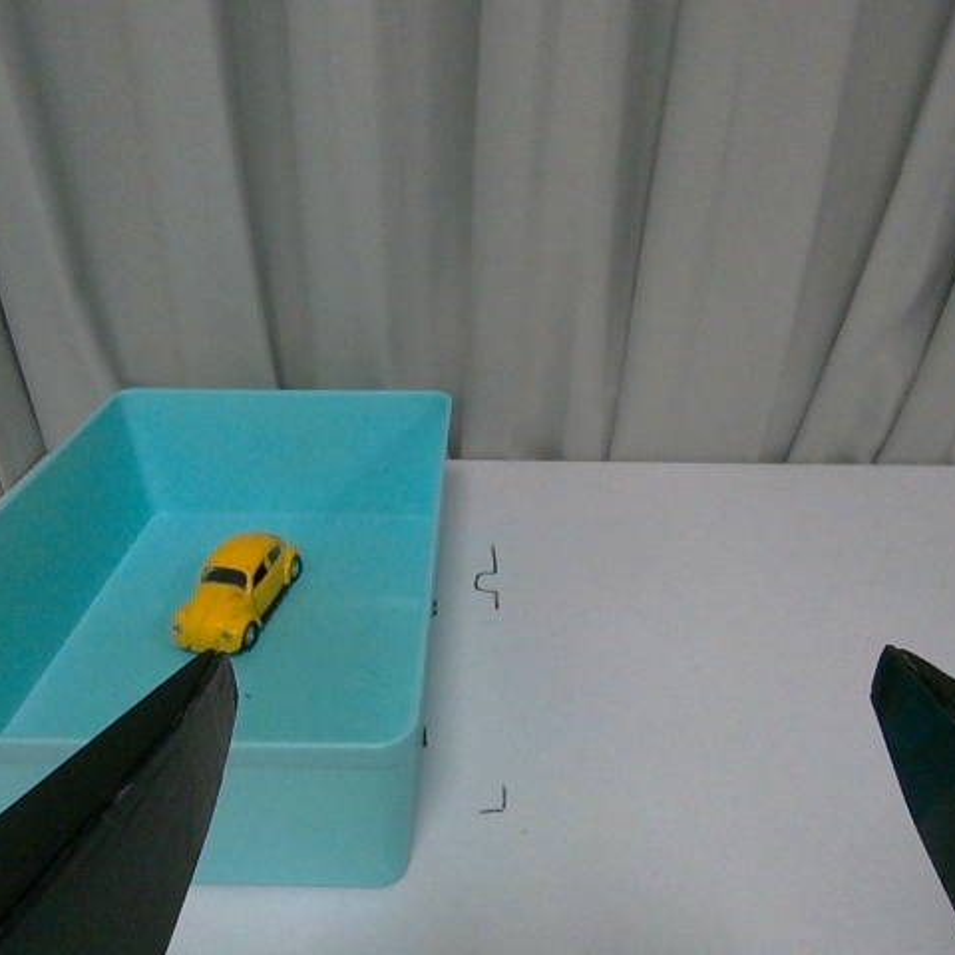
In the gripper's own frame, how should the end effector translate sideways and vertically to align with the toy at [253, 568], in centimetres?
Left by 13.6 centimetres and down by 20.5 centimetres
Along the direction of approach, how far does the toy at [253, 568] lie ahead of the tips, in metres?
0.305 metres
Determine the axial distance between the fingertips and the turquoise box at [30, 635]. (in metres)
0.265 metres
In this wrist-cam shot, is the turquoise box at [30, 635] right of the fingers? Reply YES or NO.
NO
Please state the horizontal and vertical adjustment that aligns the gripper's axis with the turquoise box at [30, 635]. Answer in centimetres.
Left by 25.5 centimetres and down by 22.3 centimetres
